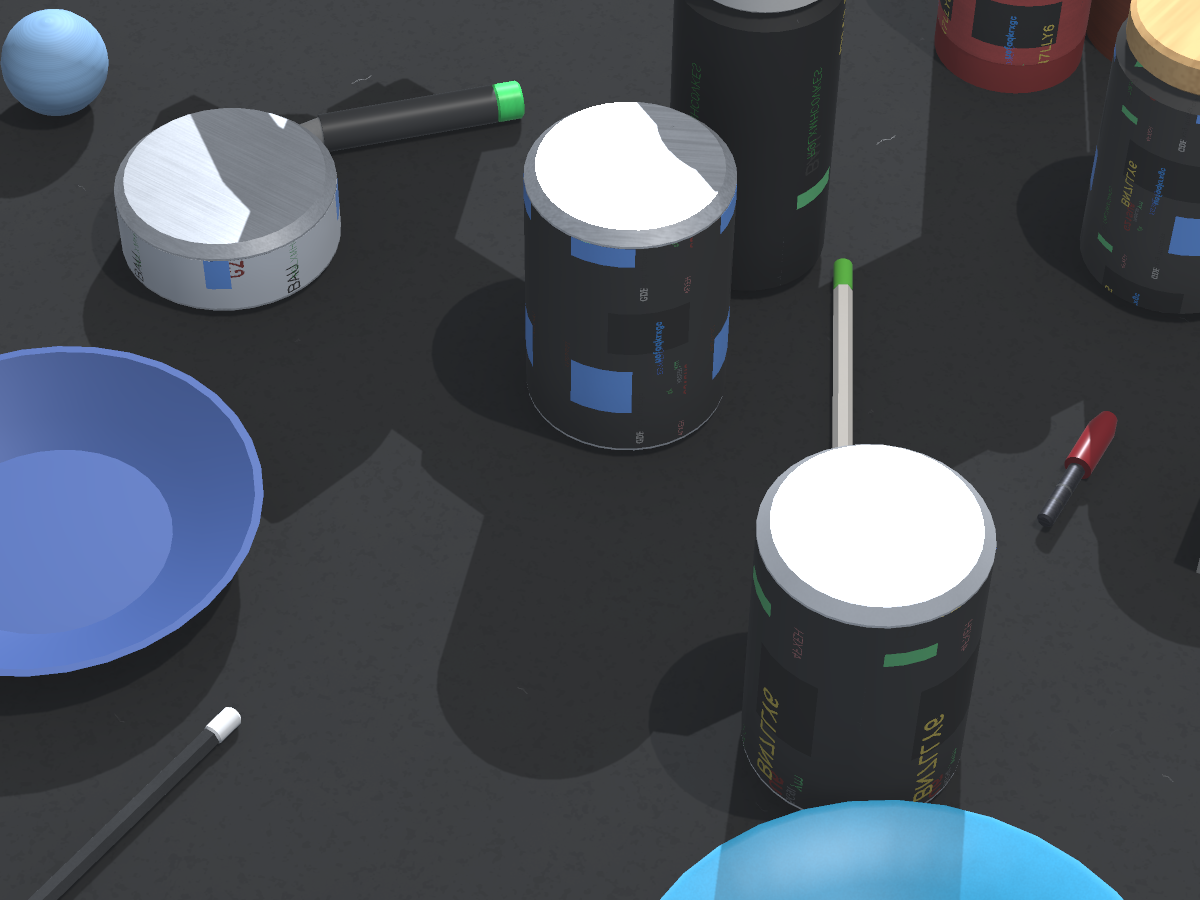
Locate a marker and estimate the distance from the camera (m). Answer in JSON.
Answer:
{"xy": [418, 116], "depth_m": 1.155}

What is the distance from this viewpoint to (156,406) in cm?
104.2

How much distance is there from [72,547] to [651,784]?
0.225 meters

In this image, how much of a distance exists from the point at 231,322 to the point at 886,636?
339 millimetres

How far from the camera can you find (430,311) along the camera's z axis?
109.9cm

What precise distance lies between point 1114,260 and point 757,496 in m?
0.172

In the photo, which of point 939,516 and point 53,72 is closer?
point 939,516

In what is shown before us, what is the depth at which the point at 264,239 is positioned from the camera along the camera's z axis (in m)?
1.075

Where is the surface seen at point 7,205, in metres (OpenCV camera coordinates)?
(-0.234, -0.097, 1.136)

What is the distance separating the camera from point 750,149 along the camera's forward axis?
1046mm

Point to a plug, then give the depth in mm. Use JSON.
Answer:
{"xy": [1079, 464], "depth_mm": 1038}

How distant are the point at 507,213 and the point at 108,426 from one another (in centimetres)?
18.9

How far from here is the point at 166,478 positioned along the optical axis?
103.2cm

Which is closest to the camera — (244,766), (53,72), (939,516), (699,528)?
(939,516)

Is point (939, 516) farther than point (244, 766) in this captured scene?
No

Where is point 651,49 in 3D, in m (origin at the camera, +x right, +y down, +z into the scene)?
(0.022, -0.168, 1.204)

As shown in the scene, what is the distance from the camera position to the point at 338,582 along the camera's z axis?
1.008 metres

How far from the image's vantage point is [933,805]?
92.2 centimetres

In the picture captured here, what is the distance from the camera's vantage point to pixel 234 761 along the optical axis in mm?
956
